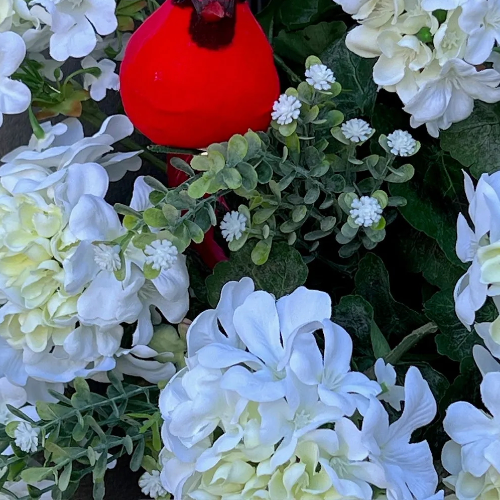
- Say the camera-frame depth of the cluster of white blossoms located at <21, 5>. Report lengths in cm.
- ~79.4 cm.
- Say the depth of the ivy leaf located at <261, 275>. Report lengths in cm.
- ~79.1 cm.
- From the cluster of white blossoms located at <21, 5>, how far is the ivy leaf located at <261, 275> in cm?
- ~19.9 cm.
